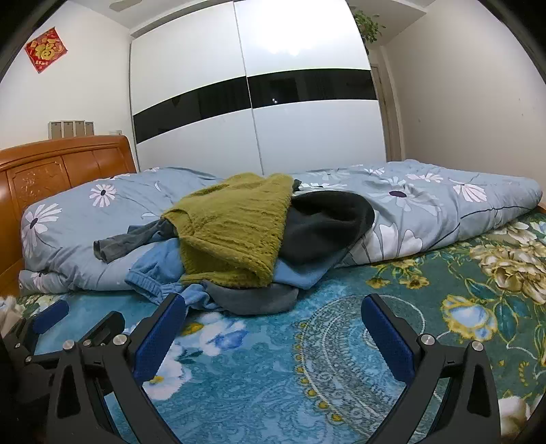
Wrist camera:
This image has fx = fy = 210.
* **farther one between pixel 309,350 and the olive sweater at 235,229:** The olive sweater at 235,229
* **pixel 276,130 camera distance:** 1.430 m
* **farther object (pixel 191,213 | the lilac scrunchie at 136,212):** No lilac scrunchie visible
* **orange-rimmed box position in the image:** Not in view
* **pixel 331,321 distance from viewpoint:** 0.212 m
